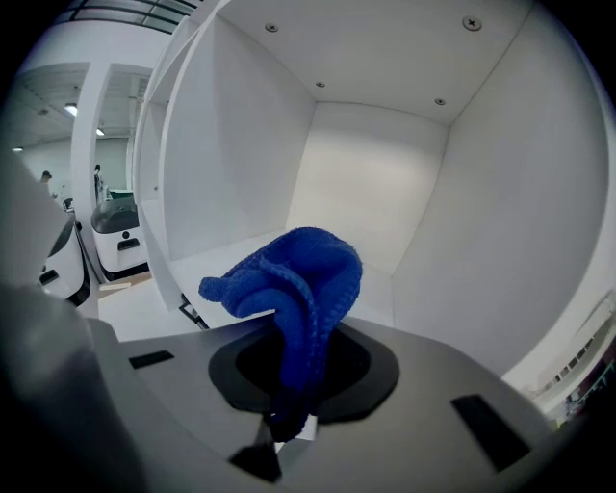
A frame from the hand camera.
Which object has the greater depth, the shelf board seen at (242, 251) or the blue knitted cloth seen at (294, 290)? Tell me briefly. Answer: The shelf board.
What's the distance between the spot at (342, 148) and the spot at (303, 131)? In metres, please. Tell me briefly. Answer: Straight line: 0.085 m.
camera to the spot at (303, 131) distance pls
In metres, please. Tell me briefly. Answer: Depth: 0.246 m.
Based on this photo, what's the distance between the blue knitted cloth seen at (294, 290) and the shelf board seen at (242, 251)? In metres, please. Tell me briefly. Answer: Roughly 0.165 m in a straight line.
